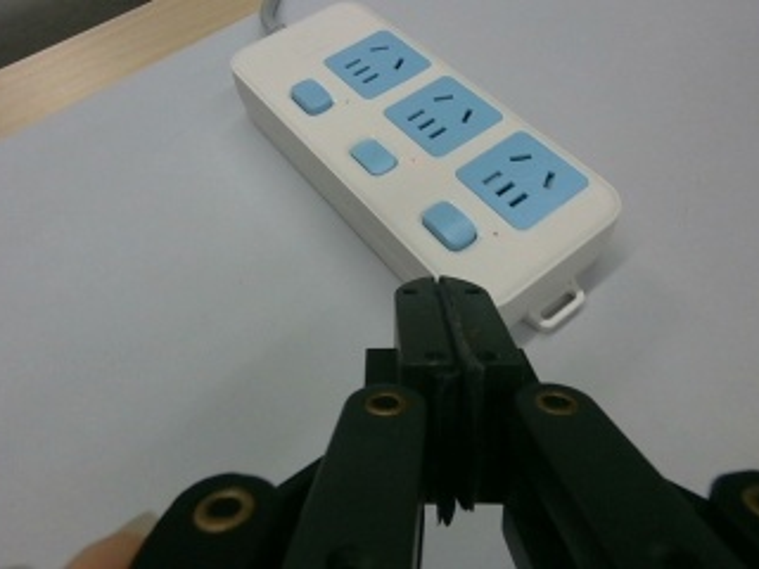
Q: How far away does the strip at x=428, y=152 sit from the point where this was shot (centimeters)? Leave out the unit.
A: 18.9
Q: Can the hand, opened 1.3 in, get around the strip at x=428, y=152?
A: no
